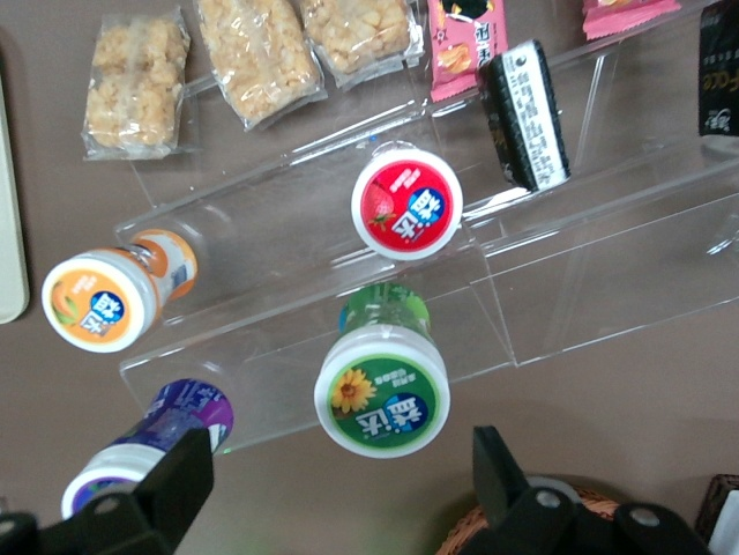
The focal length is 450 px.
Work out which of the spot at (x=404, y=338) and the spot at (x=157, y=248) is closer to the camera. The spot at (x=404, y=338)
Tell me how far into the scene the green gum located at (x=383, y=390) sits, measured from the camera. Roughly is fine. 178 mm
Can you estimate how far the spot at (x=157, y=248) is from the green gum located at (x=383, y=390)? Roughly is fine. 186 mm
How far does the spot at (x=581, y=152) lie from the point of view of this shot? Roughly is fine. 366 mm
Need the closer of the spot at (x=670, y=338) and the spot at (x=36, y=530) to the camera. The spot at (x=36, y=530)
